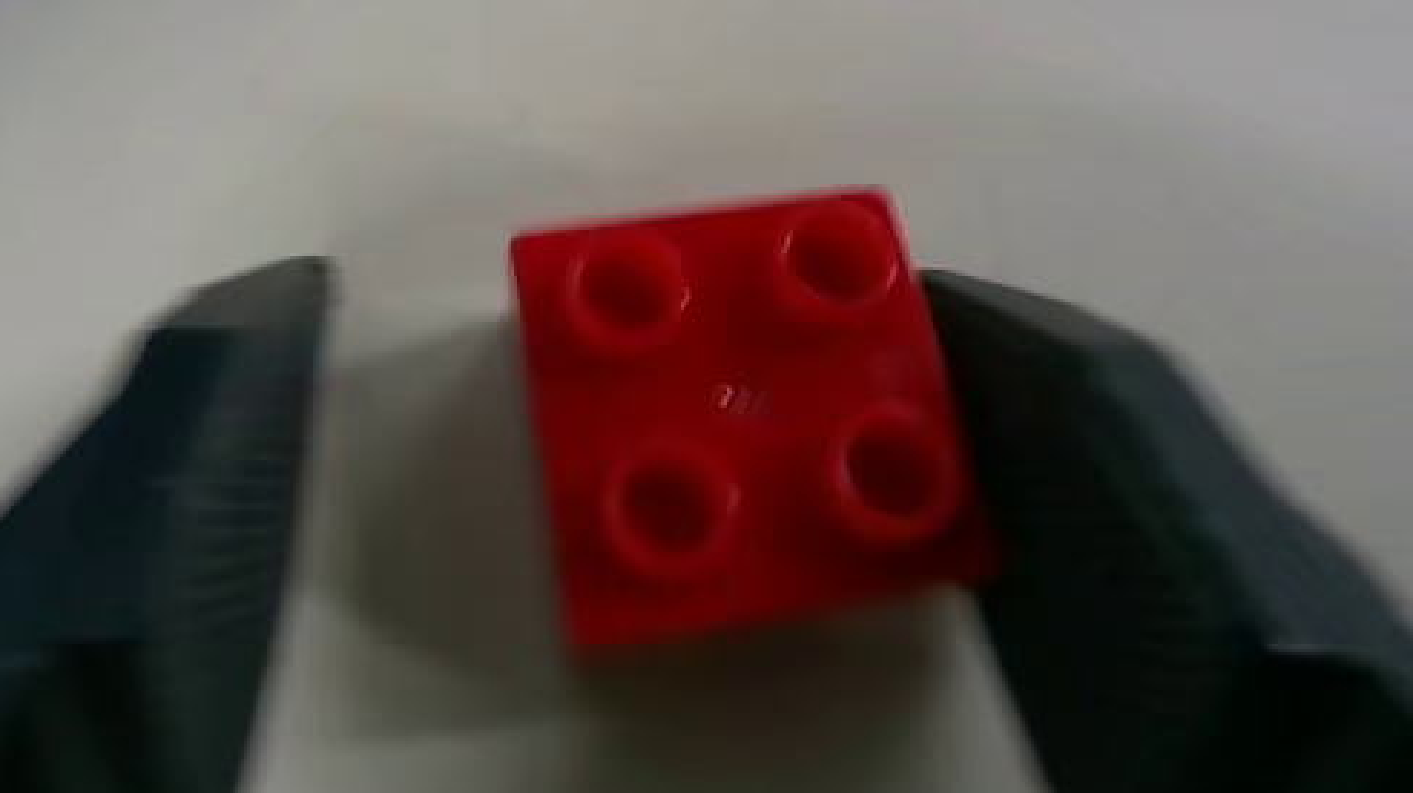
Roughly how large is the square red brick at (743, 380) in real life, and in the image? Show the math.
Physical size: about 3.2 cm
Edge pixels: (716, 208), (781, 620)
Apparent size = sqrt((781 - 716)^2 + (620 - 208)^2) = 417 px
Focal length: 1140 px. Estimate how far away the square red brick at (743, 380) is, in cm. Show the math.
Distance from the camera = focal length * physical size / apparent size = 1140 * 3.2 / 417 = 8.7 cm
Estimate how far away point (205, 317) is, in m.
0.083
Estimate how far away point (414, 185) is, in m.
0.118
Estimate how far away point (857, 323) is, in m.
0.088
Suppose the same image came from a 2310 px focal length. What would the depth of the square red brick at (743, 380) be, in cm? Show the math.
Distance from the camera = focal length * physical size / apparent size = 2310 * 3.2 / 417 = 17.7 cm
